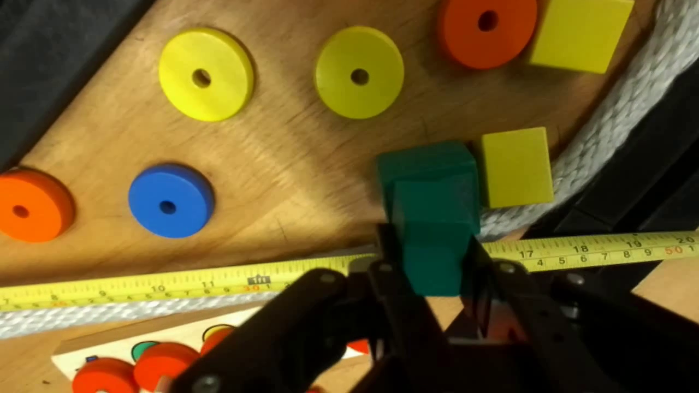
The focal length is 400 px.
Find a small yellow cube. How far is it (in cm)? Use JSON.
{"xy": [517, 169], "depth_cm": 17.1}
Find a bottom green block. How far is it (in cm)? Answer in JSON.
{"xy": [426, 155], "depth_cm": 17.7}
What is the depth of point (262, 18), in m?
0.160
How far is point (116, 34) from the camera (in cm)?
15.1
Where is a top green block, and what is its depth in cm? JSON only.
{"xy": [434, 270], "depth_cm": 14.8}
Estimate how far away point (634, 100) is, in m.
0.166
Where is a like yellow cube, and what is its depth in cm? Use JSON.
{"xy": [581, 35], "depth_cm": 15.6}
